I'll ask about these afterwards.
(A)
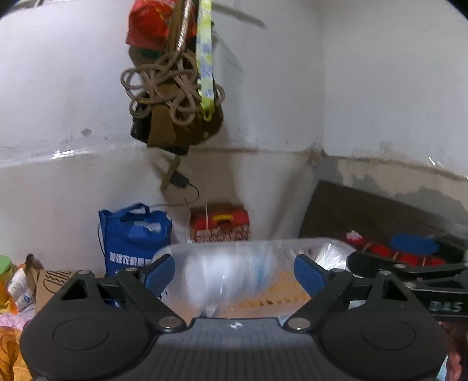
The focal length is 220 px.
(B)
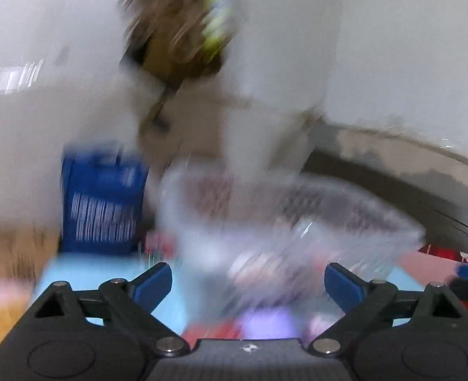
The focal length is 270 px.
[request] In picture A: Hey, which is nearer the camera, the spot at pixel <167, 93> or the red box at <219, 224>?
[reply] The spot at pixel <167, 93>.
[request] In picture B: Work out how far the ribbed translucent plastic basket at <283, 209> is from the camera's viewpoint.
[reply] 15.1 in.
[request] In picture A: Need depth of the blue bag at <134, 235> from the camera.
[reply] 26.1 in.
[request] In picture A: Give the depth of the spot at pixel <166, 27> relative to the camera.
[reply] 18.8 in.
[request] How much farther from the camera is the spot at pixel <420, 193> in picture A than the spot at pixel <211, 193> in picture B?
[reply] 14.4 in.
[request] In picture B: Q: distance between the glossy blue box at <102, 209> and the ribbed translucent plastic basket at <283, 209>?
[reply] 20.5 in.
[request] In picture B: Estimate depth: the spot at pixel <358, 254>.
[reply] 8.2 in.
